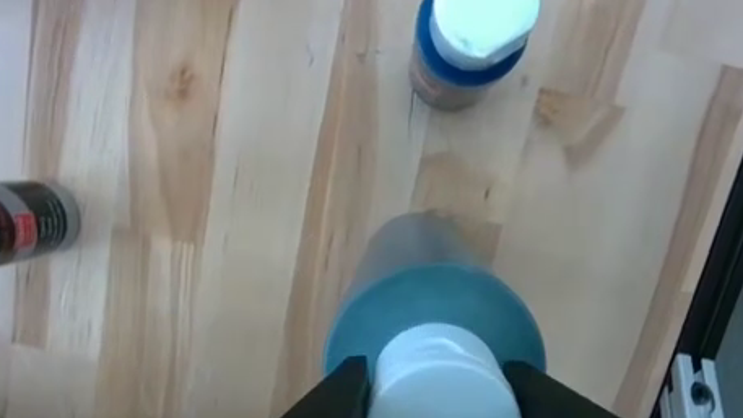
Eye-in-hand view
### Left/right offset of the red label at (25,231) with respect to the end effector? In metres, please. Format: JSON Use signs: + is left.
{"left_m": 0.154}

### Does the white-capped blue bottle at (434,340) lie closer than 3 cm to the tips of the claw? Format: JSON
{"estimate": true}

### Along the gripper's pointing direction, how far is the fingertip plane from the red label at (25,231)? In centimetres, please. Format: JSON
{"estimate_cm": 10.5}

